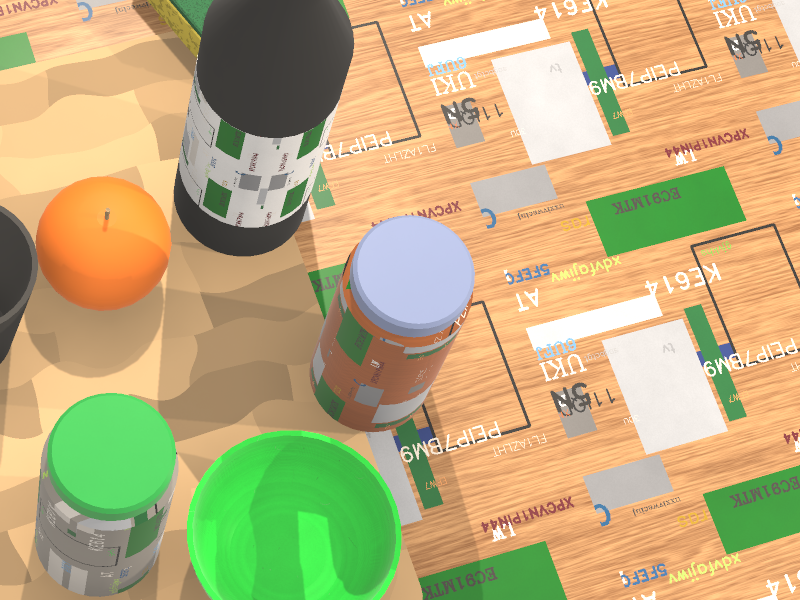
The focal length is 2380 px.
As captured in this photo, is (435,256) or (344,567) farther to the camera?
(344,567)

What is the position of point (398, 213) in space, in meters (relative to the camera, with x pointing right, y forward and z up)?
(-0.001, 1.367, 0.050)

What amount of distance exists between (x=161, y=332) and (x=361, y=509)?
0.496ft

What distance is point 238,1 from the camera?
1150 mm

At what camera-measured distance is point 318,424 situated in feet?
4.29

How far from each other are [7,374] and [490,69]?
1.128 ft

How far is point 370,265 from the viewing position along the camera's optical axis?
118.0cm

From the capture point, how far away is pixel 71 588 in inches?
48.76

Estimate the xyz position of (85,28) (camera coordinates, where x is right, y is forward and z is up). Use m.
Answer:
(-0.183, 1.379, 0.158)

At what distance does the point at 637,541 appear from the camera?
4.309 feet

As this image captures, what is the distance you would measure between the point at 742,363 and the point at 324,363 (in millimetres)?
257

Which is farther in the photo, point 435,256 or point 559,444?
point 559,444

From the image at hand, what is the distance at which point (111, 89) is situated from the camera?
4.481 ft

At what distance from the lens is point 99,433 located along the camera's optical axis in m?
1.13

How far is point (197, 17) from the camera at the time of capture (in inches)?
53.38

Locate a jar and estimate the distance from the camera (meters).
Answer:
[104, 494], 1.123 meters

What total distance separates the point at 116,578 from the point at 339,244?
24.7cm
